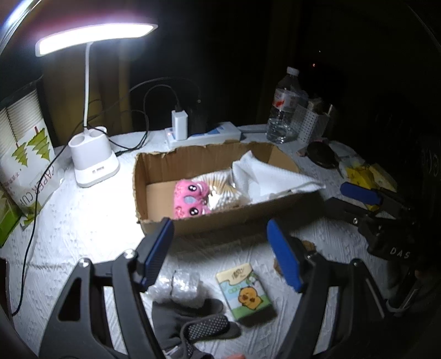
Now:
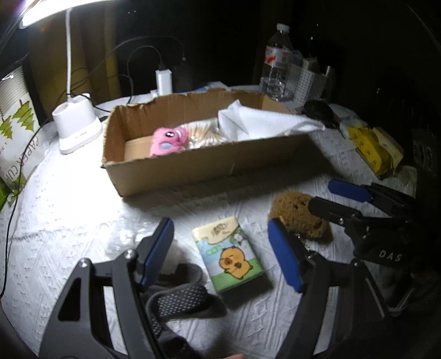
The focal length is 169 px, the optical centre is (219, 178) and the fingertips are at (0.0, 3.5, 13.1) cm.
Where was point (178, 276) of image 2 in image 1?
[204, 308]
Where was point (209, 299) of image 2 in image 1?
[228, 325]
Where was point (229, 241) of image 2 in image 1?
[246, 283]
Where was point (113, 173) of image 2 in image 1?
[148, 227]
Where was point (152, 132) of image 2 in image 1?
[171, 180]
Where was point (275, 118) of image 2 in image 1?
[284, 176]
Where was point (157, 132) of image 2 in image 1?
[180, 183]
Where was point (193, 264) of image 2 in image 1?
[215, 298]
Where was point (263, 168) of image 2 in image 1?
[270, 215]
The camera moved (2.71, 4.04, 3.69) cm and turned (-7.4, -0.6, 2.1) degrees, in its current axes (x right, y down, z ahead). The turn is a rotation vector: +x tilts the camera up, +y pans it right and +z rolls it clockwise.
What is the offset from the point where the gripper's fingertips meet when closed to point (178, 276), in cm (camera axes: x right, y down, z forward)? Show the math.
Match in image 1: (204, 308)
Lens distortion: too large to triangulate
Depth by eye ≈ 13.5 cm
Right of the camera ≈ -3.8 cm
Down from the camera ≈ 9.1 cm
From the fingertips = (right, down, depth) − fingertips = (-3.8, 9.1, 13.5) − (0.0, 3.5, 13.1) = (-3.8, 5.6, 0.4) cm
Between the fingers? no
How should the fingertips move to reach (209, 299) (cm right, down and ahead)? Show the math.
Match in image 1: (228, 325)
Lens distortion: too large to triangulate
Depth by eye ≈ 12.1 cm
Right of the camera ≈ -0.9 cm
Down from the camera ≈ 10.7 cm
From the fingertips = (right, down, depth) − fingertips = (-0.9, 10.7, 12.1) − (0.0, 3.5, 13.1) = (-0.9, 7.2, -1.0) cm
Between the fingers? no
